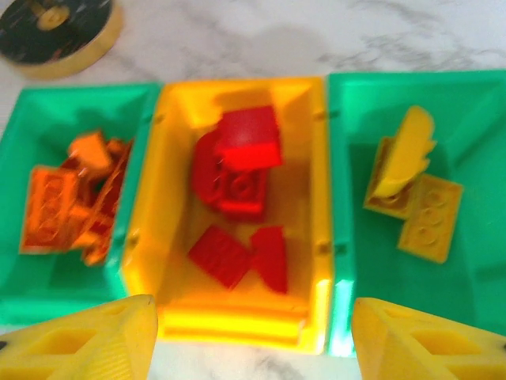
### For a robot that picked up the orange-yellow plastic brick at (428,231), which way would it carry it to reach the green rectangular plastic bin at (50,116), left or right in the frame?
left

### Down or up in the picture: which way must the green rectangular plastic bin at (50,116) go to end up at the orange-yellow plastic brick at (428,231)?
down

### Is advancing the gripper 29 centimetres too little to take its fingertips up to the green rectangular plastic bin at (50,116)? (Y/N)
N

